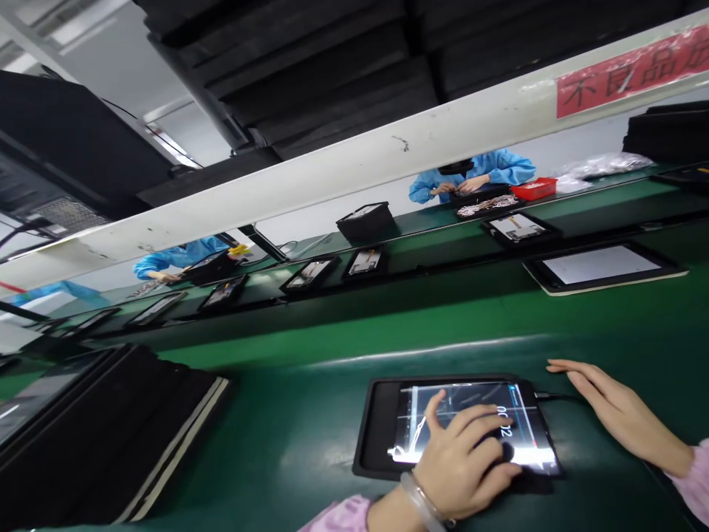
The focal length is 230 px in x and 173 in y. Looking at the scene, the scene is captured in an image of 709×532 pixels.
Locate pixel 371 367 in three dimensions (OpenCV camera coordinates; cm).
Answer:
(3.8, 26.6, 46.5)

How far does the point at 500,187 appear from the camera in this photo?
930 mm

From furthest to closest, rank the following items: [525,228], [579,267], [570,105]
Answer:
[525,228] → [579,267] → [570,105]

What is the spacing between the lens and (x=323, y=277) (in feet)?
2.988

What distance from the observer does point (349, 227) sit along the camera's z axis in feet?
3.415

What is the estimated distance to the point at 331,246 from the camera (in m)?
1.148

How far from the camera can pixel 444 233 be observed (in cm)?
80.8

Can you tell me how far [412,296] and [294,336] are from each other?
335 mm

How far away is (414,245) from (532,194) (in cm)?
52.2

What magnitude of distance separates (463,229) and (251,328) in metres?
0.816

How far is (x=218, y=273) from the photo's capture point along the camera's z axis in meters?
1.469

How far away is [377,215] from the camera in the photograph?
105.3 centimetres

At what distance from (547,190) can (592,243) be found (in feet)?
1.410

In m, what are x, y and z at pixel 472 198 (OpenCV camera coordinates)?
(0.552, -0.423, 0.980)

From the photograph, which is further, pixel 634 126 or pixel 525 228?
pixel 634 126

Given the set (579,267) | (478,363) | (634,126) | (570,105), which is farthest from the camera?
(634,126)

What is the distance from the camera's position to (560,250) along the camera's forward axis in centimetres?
49.0

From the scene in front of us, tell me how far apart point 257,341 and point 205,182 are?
592mm

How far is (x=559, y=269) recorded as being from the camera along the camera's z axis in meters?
0.436

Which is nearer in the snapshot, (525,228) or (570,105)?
(570,105)

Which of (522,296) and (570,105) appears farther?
(522,296)

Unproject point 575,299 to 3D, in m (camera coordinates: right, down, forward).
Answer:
(0.441, 0.091, 0.379)

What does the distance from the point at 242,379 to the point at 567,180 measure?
134.0cm
